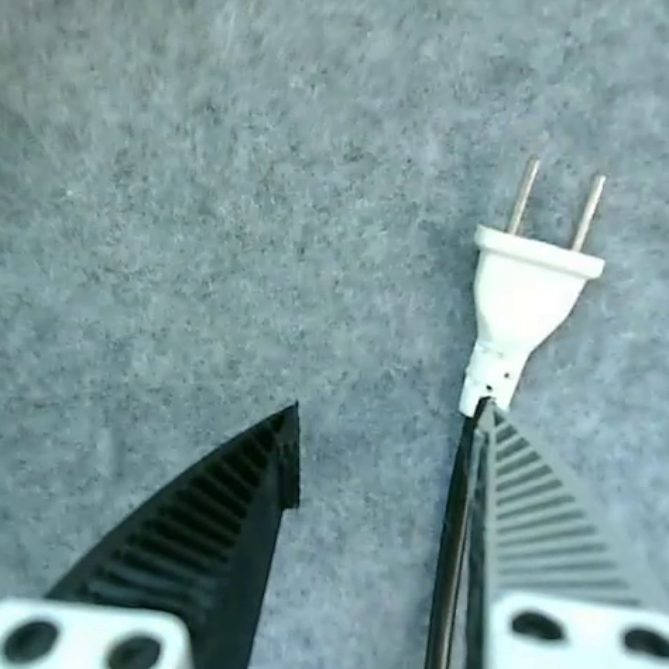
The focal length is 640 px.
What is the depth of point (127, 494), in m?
0.152
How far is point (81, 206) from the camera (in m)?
0.149
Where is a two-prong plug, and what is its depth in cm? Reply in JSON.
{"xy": [522, 297], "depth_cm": 12.0}
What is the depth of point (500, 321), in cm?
12.2
